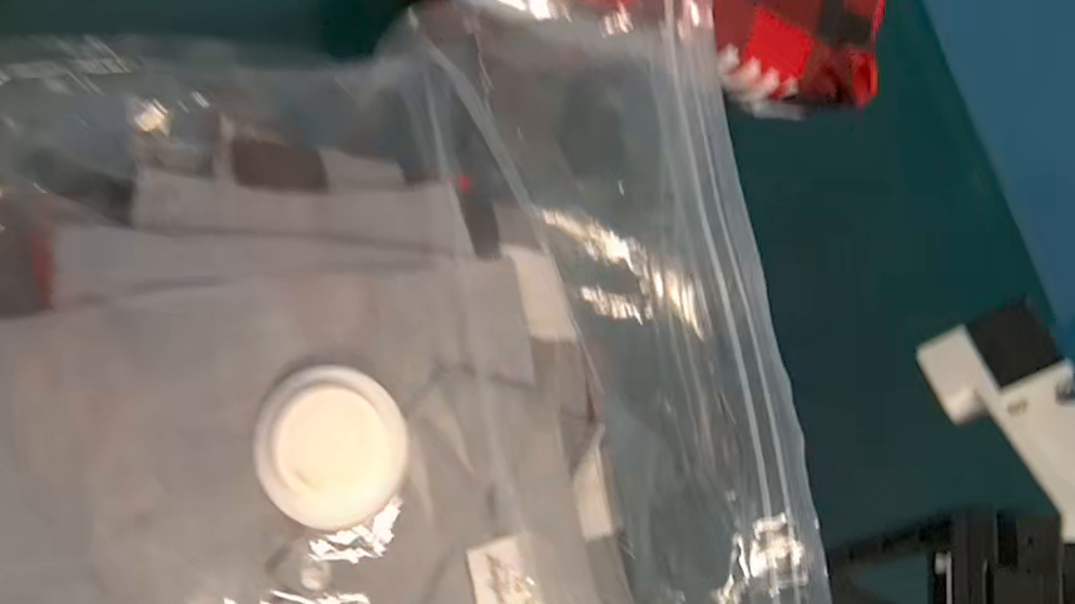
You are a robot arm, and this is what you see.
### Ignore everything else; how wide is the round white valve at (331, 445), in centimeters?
5.5 centimeters

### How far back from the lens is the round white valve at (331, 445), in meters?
0.290 meters

